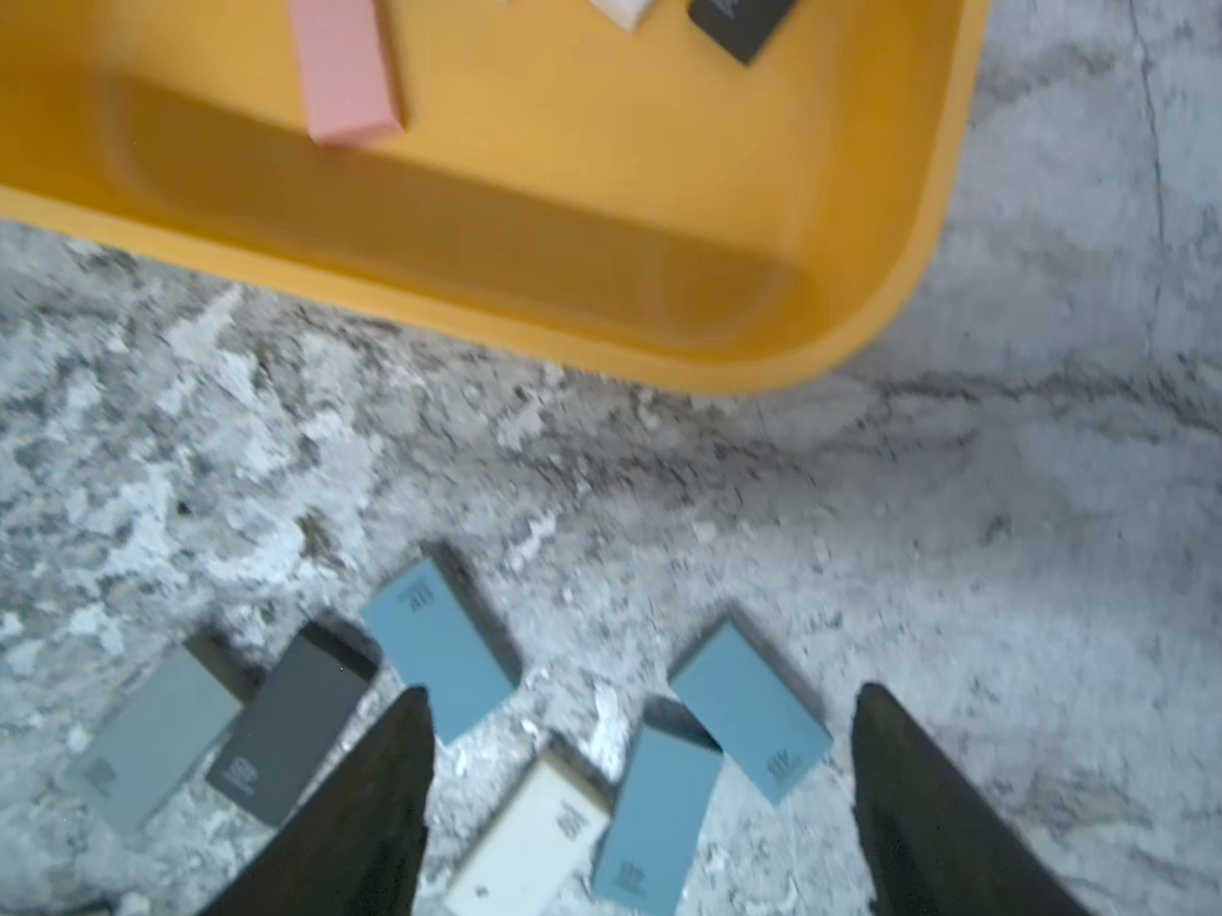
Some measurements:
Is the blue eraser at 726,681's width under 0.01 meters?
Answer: No
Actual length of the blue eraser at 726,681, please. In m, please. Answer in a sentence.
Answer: The span of the blue eraser at 726,681 along its longest direction is 0.045 meters.
